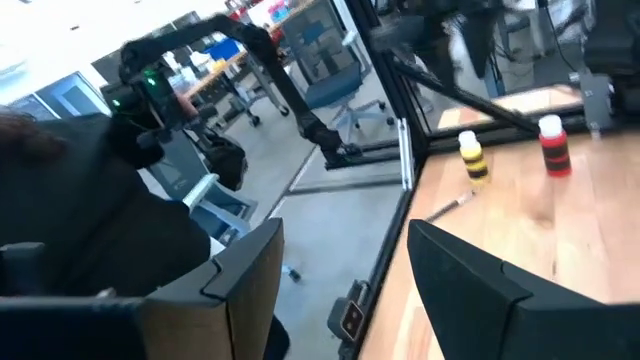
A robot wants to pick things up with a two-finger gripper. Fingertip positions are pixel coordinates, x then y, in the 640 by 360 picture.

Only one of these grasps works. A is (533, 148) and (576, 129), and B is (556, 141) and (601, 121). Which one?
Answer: A

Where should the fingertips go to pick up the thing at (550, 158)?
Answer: [[532, 134], [574, 142]]

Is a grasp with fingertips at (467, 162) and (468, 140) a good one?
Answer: Yes

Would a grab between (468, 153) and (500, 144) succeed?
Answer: No

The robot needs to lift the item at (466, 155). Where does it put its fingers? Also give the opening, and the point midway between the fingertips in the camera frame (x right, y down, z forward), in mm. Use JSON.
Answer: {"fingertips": [[456, 155], [486, 145]], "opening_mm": 51, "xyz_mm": [269, -47, 569]}

